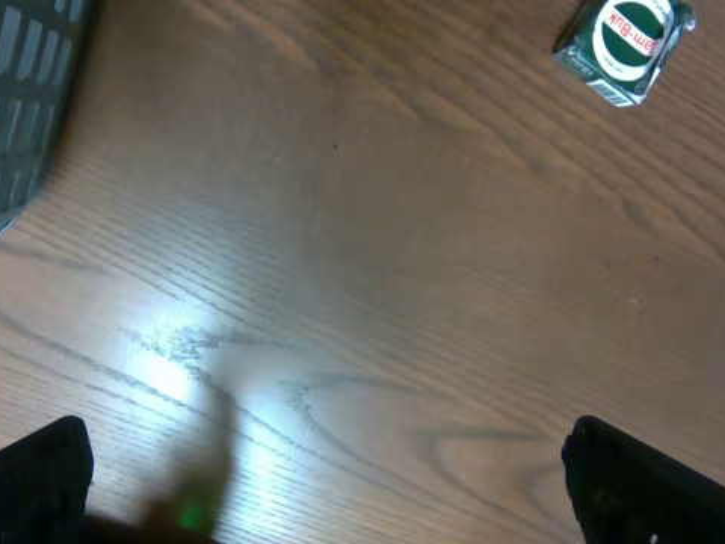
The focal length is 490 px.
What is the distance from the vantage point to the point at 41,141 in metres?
0.270

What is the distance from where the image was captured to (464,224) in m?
0.362

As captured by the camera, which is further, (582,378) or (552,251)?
(582,378)

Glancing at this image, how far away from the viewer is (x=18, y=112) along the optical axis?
223 mm

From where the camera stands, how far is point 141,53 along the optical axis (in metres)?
0.304

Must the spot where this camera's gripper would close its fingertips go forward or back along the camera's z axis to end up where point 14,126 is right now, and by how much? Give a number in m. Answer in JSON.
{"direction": "forward", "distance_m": 0.130}

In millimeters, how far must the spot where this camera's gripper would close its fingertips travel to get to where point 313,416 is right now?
296

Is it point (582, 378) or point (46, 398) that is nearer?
point (46, 398)

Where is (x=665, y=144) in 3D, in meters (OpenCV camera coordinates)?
(0.218, -0.092, 0.370)

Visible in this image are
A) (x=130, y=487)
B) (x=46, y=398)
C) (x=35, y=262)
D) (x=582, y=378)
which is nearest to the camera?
(x=35, y=262)

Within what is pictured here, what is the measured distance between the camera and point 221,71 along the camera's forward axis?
314mm

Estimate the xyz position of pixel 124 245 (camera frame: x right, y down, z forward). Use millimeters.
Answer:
(-166, -18, 329)

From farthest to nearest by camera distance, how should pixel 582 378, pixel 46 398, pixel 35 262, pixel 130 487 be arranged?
pixel 582 378
pixel 130 487
pixel 46 398
pixel 35 262

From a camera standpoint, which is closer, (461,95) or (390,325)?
(461,95)

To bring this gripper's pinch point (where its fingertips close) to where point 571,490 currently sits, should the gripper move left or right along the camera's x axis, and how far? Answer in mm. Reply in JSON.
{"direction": "right", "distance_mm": 48}

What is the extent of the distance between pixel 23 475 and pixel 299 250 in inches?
10.97

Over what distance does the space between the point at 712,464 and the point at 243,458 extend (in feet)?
1.308

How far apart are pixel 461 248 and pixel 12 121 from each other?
285 millimetres

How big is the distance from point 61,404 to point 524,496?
38.0 cm

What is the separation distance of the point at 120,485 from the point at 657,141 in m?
0.480

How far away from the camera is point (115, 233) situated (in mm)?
326

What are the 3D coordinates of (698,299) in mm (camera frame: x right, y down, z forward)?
(263, 22, 403)

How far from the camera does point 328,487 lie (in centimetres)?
39.4

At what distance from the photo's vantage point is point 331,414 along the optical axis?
380mm

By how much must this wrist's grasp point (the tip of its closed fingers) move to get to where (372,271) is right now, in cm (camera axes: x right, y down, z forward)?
(1.5, -3.4, 26.5)

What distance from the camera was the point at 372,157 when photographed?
341mm

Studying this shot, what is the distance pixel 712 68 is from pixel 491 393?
0.922 ft
